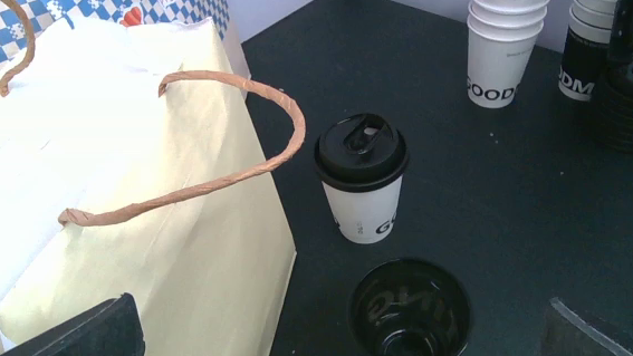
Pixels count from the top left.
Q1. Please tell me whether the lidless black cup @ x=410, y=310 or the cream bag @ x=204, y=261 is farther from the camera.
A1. The lidless black cup, it's more distant.

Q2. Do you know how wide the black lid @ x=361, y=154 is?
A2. Close to 78 mm.

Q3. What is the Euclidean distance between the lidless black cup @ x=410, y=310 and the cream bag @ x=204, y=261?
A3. About 198 mm.

